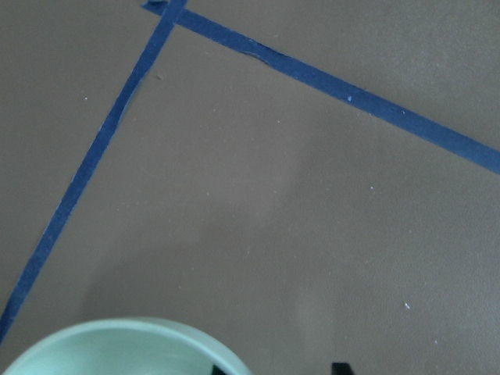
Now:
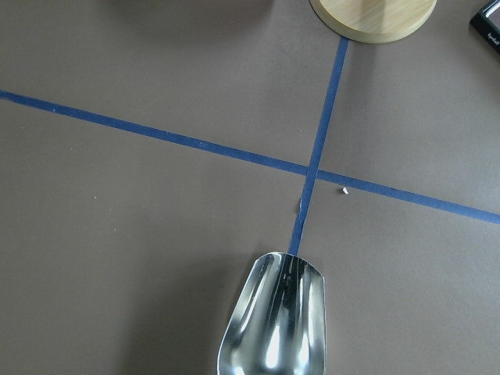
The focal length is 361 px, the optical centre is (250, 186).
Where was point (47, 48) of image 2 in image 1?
out of view
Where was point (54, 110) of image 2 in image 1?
[348, 98]
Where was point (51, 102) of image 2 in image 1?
[346, 81]
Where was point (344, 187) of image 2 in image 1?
out of view
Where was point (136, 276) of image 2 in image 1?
out of view
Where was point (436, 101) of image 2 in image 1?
out of view
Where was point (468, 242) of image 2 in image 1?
out of view
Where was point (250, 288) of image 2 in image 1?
out of view
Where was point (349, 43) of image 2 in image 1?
out of view
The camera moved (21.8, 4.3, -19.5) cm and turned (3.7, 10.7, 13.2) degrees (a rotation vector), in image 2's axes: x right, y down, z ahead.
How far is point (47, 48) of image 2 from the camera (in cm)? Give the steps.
Same point in image 1: out of view, so can't triangulate
Estimated depth ≈ 40.1 cm
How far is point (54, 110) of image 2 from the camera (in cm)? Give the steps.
Same point in image 1: (348, 98)
Lens distortion: small
Without the rotation = (348, 98) rotated by (-3.7, -10.7, -13.2) degrees = (259, 113)
Shift in x = 259 - 54 = 205 px
Pixels from centre = 259 - 250 = 9 px
Depth = (focal length × move right - pixels from centre × move ahead) / shift = (361 × 21.8 - 9 × (-19.5)) / 205 = (7869.8 - (-175.5)) / 205 = 8045.3 / 205 = 39.2 cm
